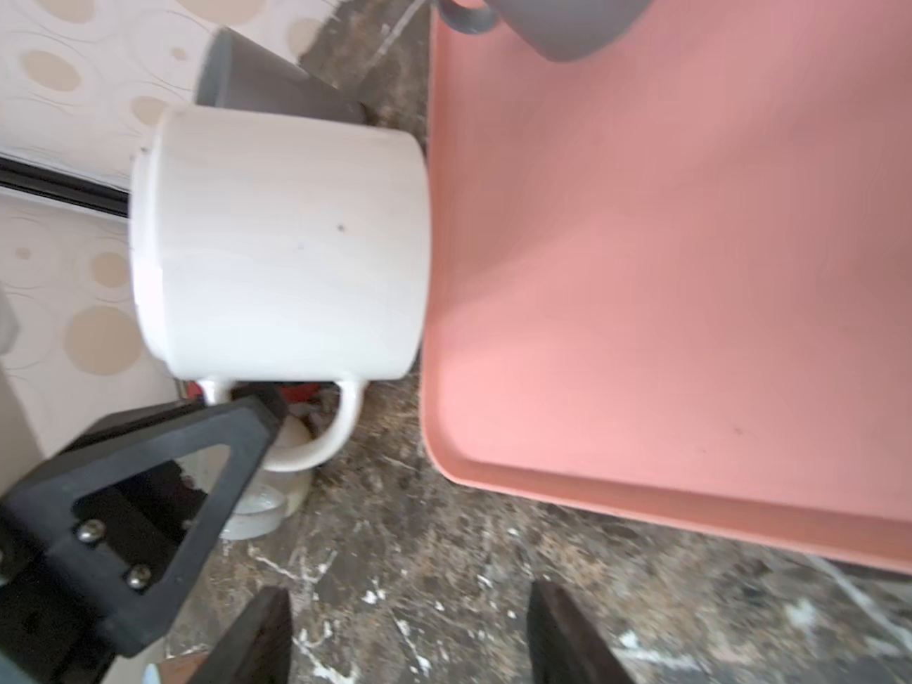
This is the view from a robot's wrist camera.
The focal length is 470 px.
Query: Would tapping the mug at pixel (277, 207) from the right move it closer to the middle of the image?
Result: No
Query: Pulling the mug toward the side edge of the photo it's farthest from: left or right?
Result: Right
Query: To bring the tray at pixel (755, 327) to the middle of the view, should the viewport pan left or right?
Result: Right
